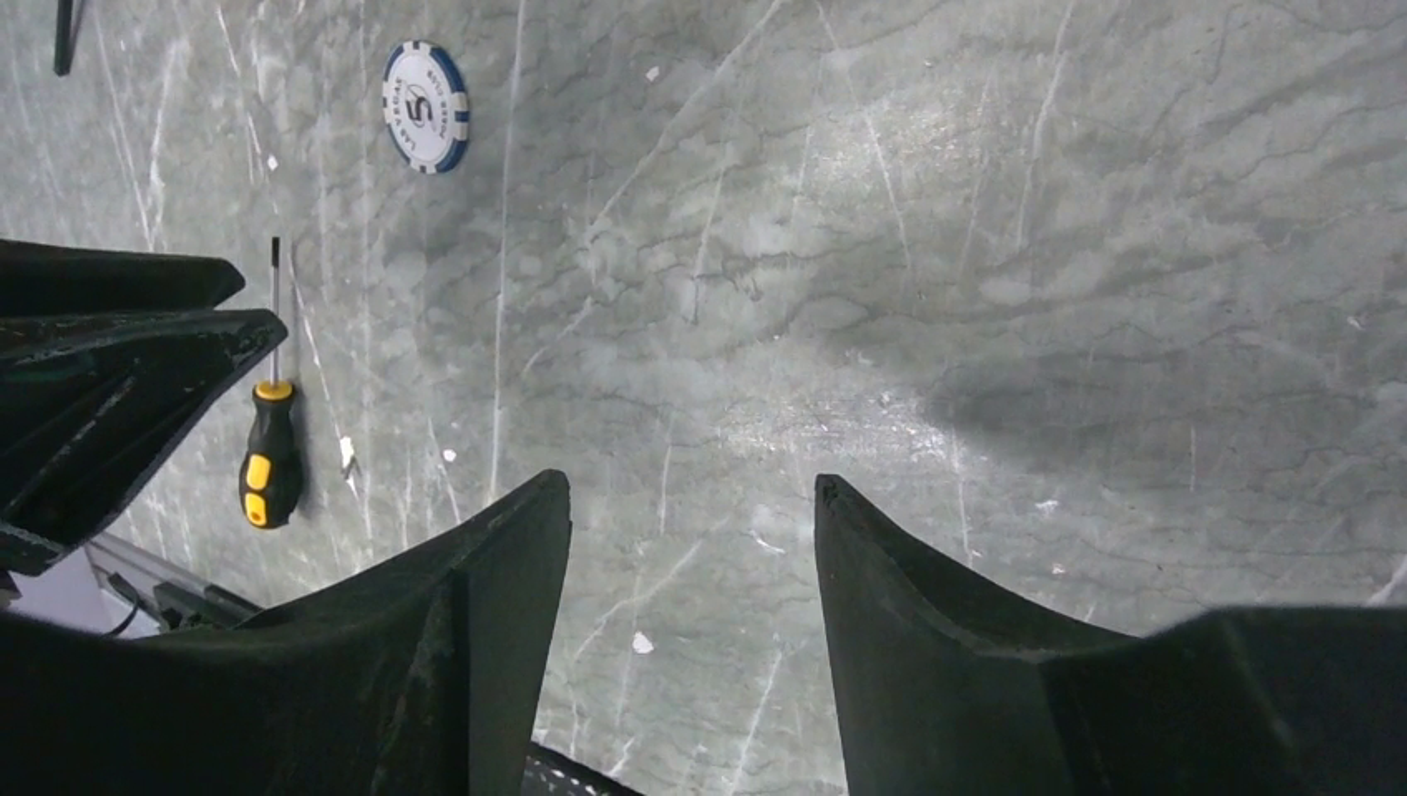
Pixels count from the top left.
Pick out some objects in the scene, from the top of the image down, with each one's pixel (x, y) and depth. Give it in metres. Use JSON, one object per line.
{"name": "blue white poker chip", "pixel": [425, 101], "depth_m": 0.231}
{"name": "black yellow screwdriver", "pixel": [271, 476], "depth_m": 0.348}

